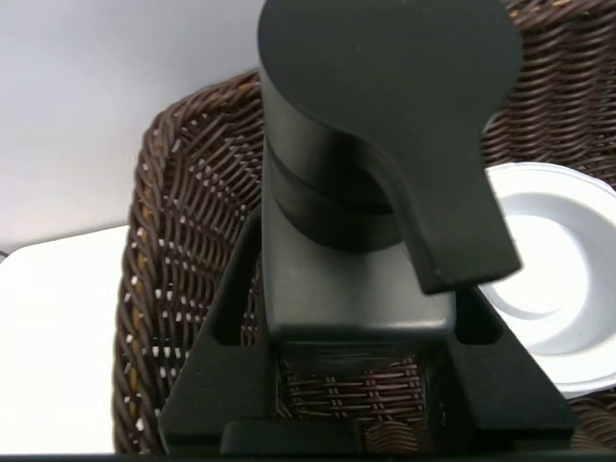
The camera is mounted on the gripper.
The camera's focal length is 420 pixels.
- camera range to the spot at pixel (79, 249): 33.5 centimetres.
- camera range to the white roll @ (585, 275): 18.6 centimetres.
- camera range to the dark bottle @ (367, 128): 5.1 centimetres.
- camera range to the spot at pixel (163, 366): 16.2 centimetres.
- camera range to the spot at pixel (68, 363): 28.8 centimetres.
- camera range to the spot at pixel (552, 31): 17.8 centimetres.
